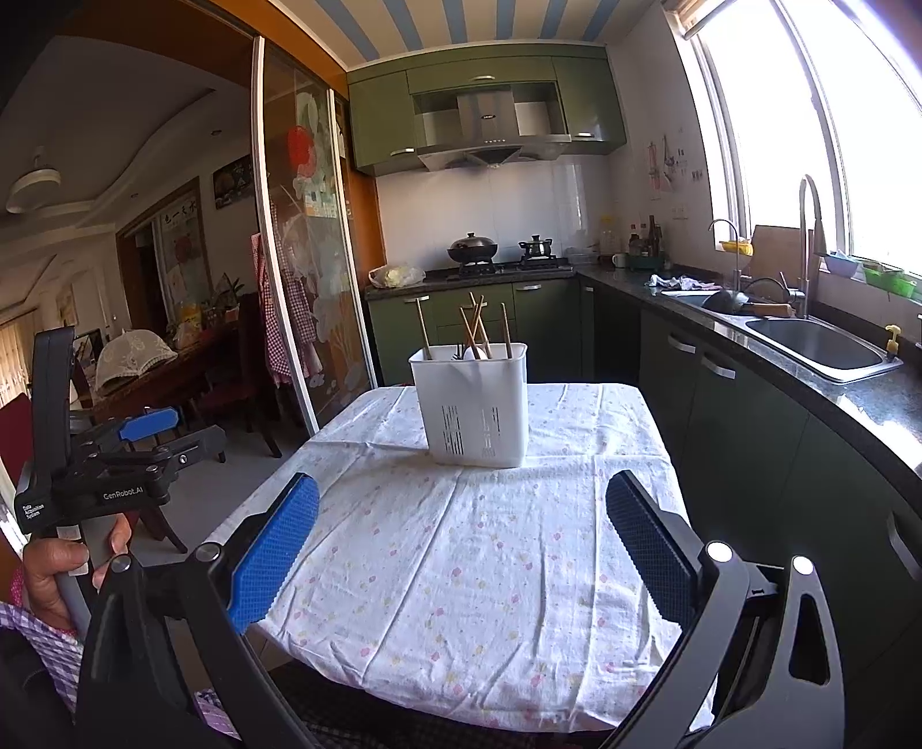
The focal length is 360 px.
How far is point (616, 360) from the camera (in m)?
1.45
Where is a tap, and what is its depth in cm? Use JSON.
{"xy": [728, 222], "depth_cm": 106.4}
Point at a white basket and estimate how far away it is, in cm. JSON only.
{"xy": [472, 404], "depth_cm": 44.1}
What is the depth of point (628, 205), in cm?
200.0
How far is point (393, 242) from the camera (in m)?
2.44
